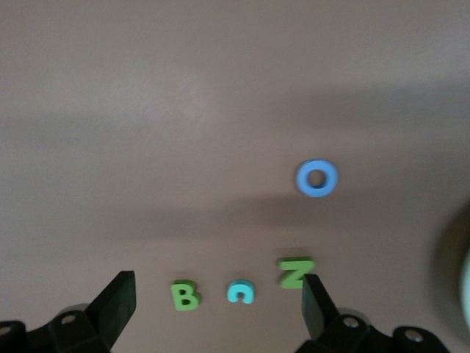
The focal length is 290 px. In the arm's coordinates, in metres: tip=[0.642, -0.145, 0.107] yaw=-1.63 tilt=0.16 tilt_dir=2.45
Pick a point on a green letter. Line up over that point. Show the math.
Green letter: pixel (186, 299)
Going straight down, the gripper lands at: (237, 220)
Error right in the image ≈ -0.056 m
Error up in the image ≈ -0.090 m
Image right, in the arm's axes = (cos(yaw), sin(yaw)) = (cos(-1.63), sin(-1.63)) = (-0.059, -0.998)
Image up, in the arm's axes = (-sin(yaw), cos(yaw)) = (0.998, -0.059)
Move = error right × image right + error up × image up = -0.056 × (-0.059, -0.998) + (-0.090) × (0.998, -0.059) = (-0.087, 0.061) m
New position = tip + move = (0.642, -0.145) + (-0.087, 0.061) = (0.555, -0.084) m
Length of the move = √((-0.087)² + 0.061²) = 0.106 m
Already lined up (within 0.02 m)? 0.106 ≥ 0.02, so no
